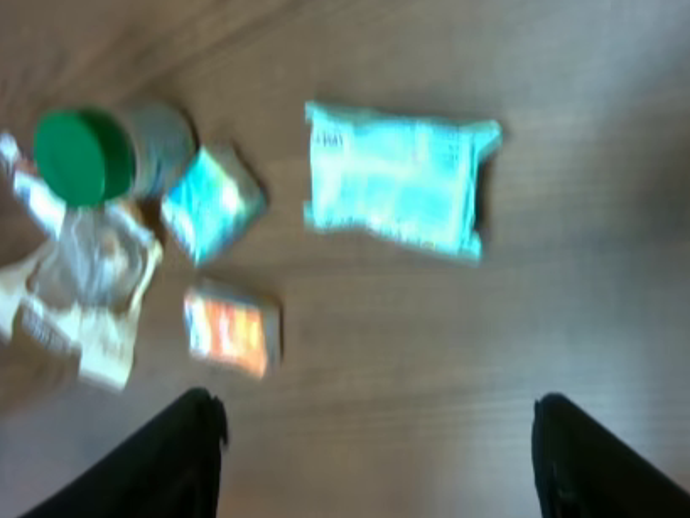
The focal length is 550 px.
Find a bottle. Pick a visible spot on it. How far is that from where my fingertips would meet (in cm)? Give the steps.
Where the fingertips would meet: pixel (389, 420), depth: about 9.5 cm
Bottle: pixel (115, 154), depth: about 34.3 cm
Forward = object depth - fingertip depth = 34.3 - 9.5 = 24.8 cm
Right of the fingertips: about -17.2 cm
Down from the fingertips: about -7.5 cm
Total distance = sqrt(forward^2 + right^2 + down^2) = sqrt(24.8^2 + (-17.2)^2 + (-7.5)^2) = 31.1 cm
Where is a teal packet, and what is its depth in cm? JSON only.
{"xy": [397, 162], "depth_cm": 32.1}
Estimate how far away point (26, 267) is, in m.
0.49
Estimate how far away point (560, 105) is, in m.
0.30
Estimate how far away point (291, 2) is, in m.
0.35
